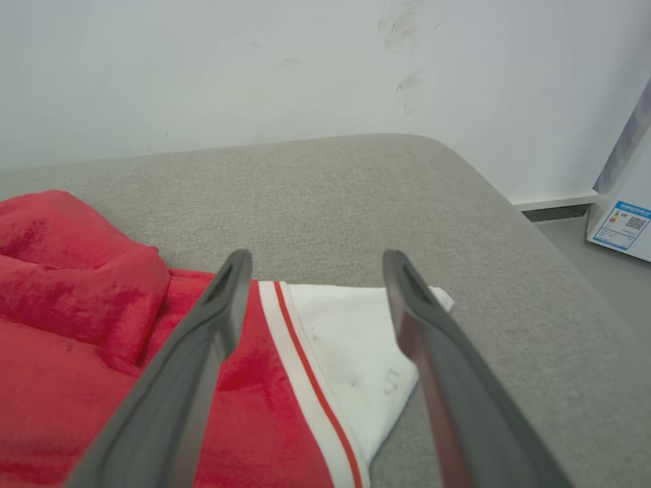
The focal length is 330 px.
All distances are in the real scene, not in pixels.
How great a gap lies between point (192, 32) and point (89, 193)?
1.017 feet

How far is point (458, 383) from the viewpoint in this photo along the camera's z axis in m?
0.067

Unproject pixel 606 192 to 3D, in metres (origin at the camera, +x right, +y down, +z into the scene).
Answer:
(0.628, -0.116, 0.737)

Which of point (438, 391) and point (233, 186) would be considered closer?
point (438, 391)

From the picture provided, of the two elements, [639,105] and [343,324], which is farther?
[639,105]

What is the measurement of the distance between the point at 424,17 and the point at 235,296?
23.95 inches

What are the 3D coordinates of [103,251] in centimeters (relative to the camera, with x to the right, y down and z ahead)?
(-15.7, 0.5, 22.6)

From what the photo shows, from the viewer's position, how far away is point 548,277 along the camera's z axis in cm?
25.8

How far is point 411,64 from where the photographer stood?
56.9 centimetres

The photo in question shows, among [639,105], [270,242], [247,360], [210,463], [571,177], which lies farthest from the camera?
[571,177]

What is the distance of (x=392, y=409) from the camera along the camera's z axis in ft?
0.588

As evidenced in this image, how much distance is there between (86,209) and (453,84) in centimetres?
61.1

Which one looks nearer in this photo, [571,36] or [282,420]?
[282,420]

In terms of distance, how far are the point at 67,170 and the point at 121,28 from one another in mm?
241

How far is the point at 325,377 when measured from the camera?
184mm

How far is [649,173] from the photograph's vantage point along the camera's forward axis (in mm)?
617

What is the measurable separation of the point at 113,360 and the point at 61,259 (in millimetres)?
107

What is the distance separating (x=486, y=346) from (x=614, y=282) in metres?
0.680

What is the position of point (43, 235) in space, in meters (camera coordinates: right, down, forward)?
(-0.204, -0.006, 0.226)

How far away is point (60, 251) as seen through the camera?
0.225 metres

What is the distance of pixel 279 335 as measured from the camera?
193 mm

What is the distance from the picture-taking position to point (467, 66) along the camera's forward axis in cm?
59.0

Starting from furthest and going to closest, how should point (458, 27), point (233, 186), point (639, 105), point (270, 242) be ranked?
point (639, 105), point (458, 27), point (233, 186), point (270, 242)
